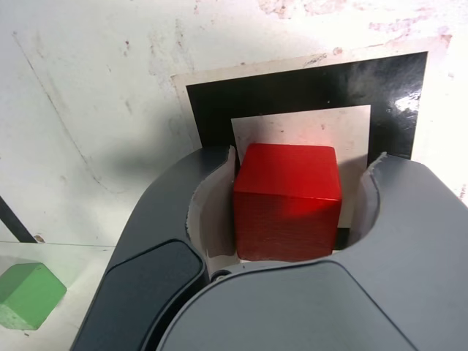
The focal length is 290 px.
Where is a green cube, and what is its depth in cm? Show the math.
Position in the image: (31, 292)
Opposite edges: (33, 263), (33, 329)
Apparent span = 329 - 263 = 66 px
True span: about 5.4 cm
Depth = focal length * true span / apparent span = 290 * 5.4 / 66 = 23.7 cm
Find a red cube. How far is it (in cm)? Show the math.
Position in the image: (287, 186)
Opposite edges: (233, 201), (340, 204)
Apparent span = sqrt((340 - 233)^2 + (204 - 201)^2) = 107 px
True span: about 3.9 cm
Depth = focal length * true span / apparent span = 290 * 3.9 / 107 = 10.6 cm
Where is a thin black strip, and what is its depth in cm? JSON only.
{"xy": [20, 233], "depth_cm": 23.6}
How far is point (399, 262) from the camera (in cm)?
6.0
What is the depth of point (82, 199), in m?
0.193
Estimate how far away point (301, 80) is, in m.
0.119
